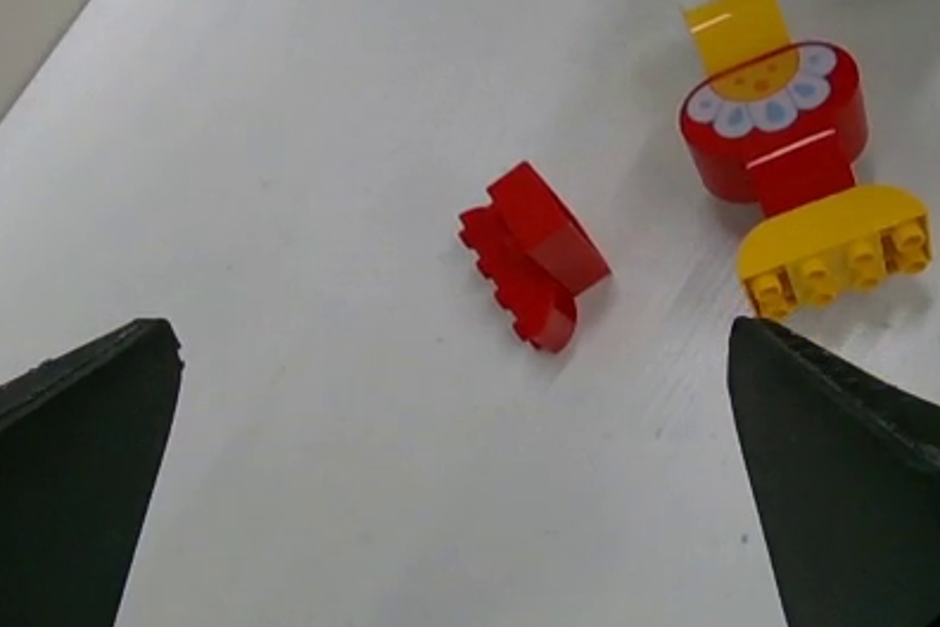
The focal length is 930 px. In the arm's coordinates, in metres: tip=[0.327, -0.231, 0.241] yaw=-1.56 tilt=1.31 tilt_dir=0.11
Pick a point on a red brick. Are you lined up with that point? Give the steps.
Red brick: pixel (535, 252)
Spot straight below the gripper: (698, 501)
Gap right in the image ≈ -0.040 m
Gap up in the image ≈ 0.083 m
Image right, in the arm's axes = (cos(yaw), sin(yaw)) = (cos(-1.56), sin(-1.56)) = (0.011, -1.000)
Image up, in the arm's axes = (-sin(yaw), cos(yaw)) = (1.000, 0.011)
Move = gap right · image right + gap up · image up = -0.040 · (0.011, -1.000) + 0.083 · (1.000, 0.011) = (0.083, 0.041) m
Target = tip + move = (0.327, -0.231) + (0.083, 0.041) = (0.410, -0.190) m
Length of the move = √(0.083² + 0.041²) = 0.093 m
Lined up (within 0.02 m)? 0.093 ≥ 0.02, so no
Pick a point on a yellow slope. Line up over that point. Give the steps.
Yellow slope: pixel (741, 22)
Spot straight below the gripper: (698, 501)
Gap right in the image ≈ 0.043 m
Gap up in the image ≈ 0.159 m
Image right, in the arm's axes = (cos(yaw), sin(yaw)) = (cos(-1.56), sin(-1.56)) = (0.011, -1.000)
Image up, in the arm's axes = (-sin(yaw), cos(yaw)) = (1.000, 0.011)
Move = gap right · image right + gap up · image up = 0.043 · (0.011, -1.000) + 0.159 · (1.000, 0.011) = (0.159, -0.041) m
Target = tip + move = (0.327, -0.231) + (0.159, -0.041) = (0.486, -0.272) m
Length of the move = √(0.159² + (-0.041)²) = 0.164 m
Lined up before moving (within 0.02 m)? 0.164 ≥ 0.02, so no
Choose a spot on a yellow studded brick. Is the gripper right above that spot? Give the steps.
Yellow studded brick: pixel (836, 248)
Spot straight below the gripper: (698, 501)
Gap right in the image ≈ 0.062 m
Gap up in the image ≈ 0.070 m
Image right, in the arm's axes = (cos(yaw), sin(yaw)) = (cos(-1.56), sin(-1.56)) = (0.011, -1.000)
Image up, in the arm's axes = (-sin(yaw), cos(yaw)) = (1.000, 0.011)
Move = gap right · image right + gap up · image up = 0.062 · (0.011, -1.000) + 0.070 · (1.000, 0.011) = (0.071, -0.061) m
Target = tip + move = (0.327, -0.231) + (0.071, -0.061) = (0.398, -0.292) m
Length of the move = √(0.071² + (-0.061)²) = 0.094 m
Lined up (within 0.02 m)? 0.094 ≥ 0.02, so no
